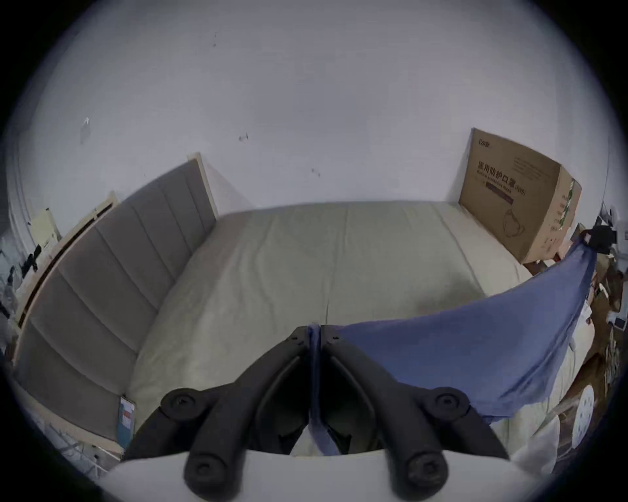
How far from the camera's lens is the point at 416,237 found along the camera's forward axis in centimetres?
67.4

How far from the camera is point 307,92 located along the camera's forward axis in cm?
62.4

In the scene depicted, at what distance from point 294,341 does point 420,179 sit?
1.090 metres

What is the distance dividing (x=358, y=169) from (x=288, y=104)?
461mm

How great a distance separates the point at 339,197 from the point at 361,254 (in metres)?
0.451

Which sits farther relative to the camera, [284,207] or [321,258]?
[284,207]

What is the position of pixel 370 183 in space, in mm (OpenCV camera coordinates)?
(291, -360, 905)

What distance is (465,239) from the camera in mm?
643

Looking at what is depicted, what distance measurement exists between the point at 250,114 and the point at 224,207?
0.526m

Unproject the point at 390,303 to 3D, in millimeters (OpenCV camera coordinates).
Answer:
(201, 138, 458)

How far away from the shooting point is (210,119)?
26.03 inches

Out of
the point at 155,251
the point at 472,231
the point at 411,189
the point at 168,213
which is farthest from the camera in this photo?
the point at 411,189

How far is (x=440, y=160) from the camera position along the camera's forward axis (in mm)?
801

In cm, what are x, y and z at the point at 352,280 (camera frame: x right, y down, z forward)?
(11.0, 8.5, 53.2)

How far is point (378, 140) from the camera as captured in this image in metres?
0.763

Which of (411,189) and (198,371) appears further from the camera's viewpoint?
(411,189)

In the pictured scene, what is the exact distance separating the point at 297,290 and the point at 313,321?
0.367ft

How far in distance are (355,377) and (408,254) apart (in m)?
0.625

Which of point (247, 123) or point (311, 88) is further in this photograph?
point (247, 123)

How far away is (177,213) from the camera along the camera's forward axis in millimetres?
614

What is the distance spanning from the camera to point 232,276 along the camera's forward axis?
0.579 m

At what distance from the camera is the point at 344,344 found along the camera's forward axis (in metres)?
0.085

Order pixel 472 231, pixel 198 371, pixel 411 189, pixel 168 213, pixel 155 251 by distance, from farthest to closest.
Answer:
pixel 411 189 → pixel 472 231 → pixel 168 213 → pixel 155 251 → pixel 198 371
